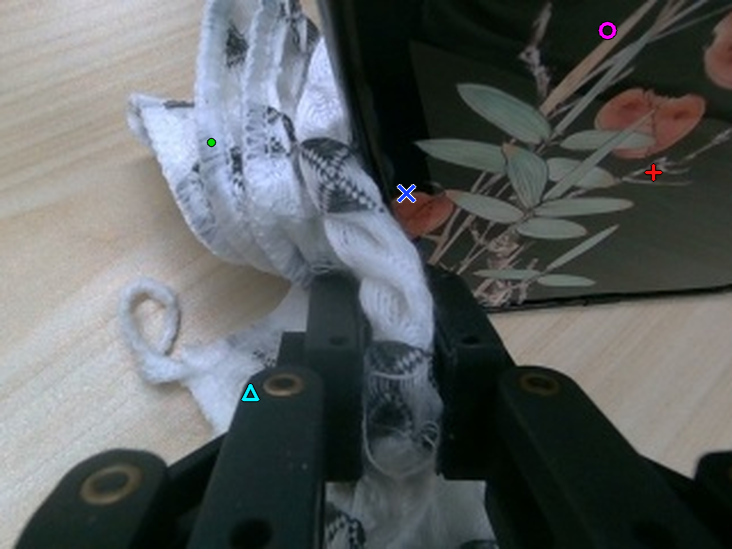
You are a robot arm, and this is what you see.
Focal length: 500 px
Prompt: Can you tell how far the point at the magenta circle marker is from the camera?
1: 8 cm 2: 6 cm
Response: 1

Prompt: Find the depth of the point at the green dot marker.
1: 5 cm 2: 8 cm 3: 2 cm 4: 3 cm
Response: 2

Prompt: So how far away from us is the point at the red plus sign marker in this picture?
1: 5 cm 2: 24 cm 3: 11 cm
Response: 3

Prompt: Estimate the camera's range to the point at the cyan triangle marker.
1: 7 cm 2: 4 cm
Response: 1

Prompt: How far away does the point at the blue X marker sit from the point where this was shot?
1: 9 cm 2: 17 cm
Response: 1

